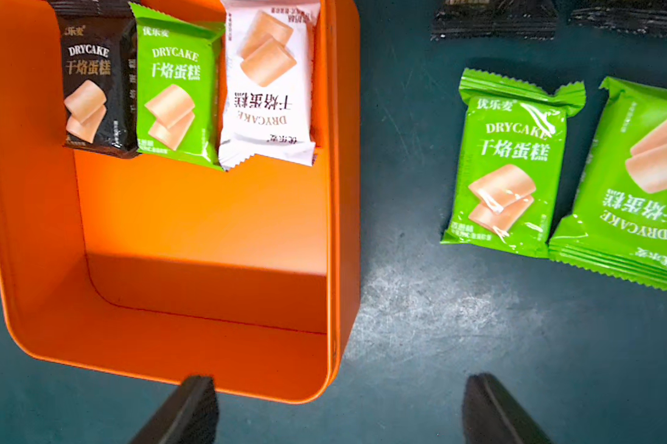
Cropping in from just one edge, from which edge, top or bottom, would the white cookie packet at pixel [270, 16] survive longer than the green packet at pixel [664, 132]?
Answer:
bottom
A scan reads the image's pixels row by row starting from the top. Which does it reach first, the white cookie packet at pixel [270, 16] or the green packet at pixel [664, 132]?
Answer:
the white cookie packet
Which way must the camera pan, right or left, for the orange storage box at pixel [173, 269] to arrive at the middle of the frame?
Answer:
left
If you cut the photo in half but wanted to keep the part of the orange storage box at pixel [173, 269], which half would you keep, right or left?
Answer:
left
